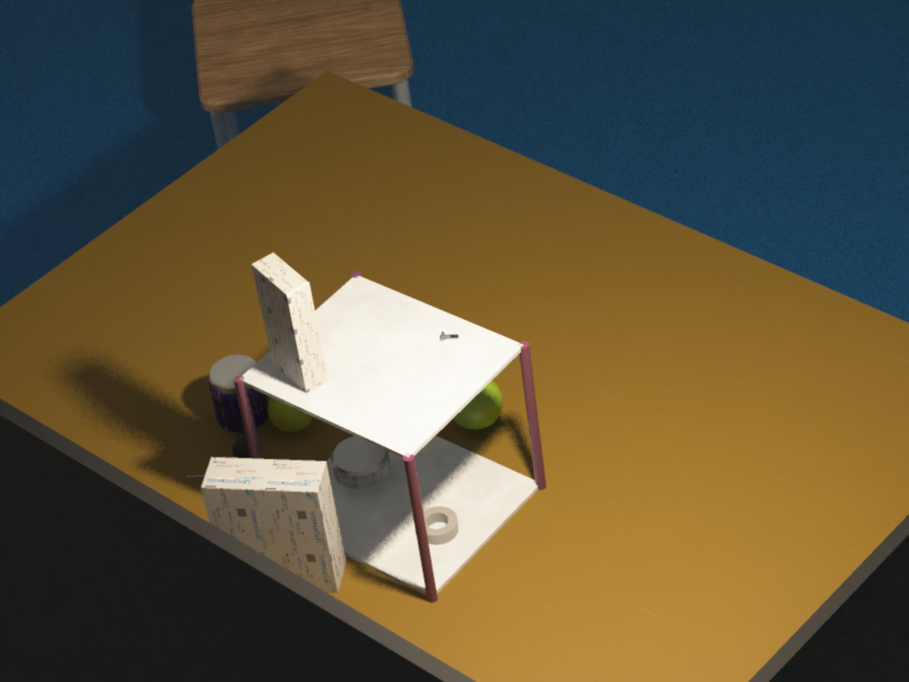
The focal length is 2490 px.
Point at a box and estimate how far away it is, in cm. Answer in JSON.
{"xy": [279, 513], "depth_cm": 338.7}
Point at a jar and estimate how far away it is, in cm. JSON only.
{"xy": [228, 397], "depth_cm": 369.5}
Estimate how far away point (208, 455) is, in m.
3.718
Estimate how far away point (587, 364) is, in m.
3.777
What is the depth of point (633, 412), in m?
3.685
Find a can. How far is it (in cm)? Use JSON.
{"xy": [359, 463], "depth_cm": 360.7}
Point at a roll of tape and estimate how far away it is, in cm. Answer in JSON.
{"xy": [444, 531], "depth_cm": 350.6}
